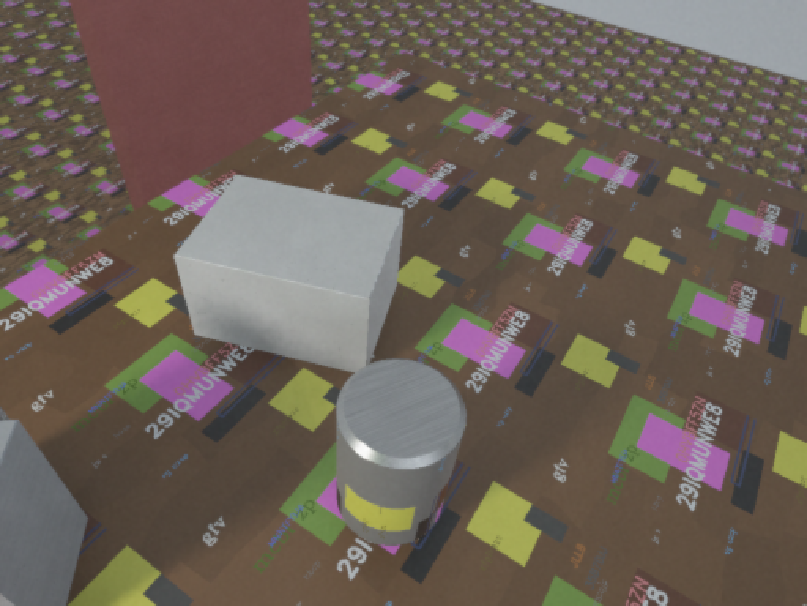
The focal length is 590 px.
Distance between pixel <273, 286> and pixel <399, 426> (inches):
6
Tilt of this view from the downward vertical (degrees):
44
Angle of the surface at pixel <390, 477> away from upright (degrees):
0
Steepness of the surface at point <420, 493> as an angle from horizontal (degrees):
90
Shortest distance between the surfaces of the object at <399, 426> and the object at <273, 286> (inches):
3
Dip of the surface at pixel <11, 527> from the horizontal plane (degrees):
90
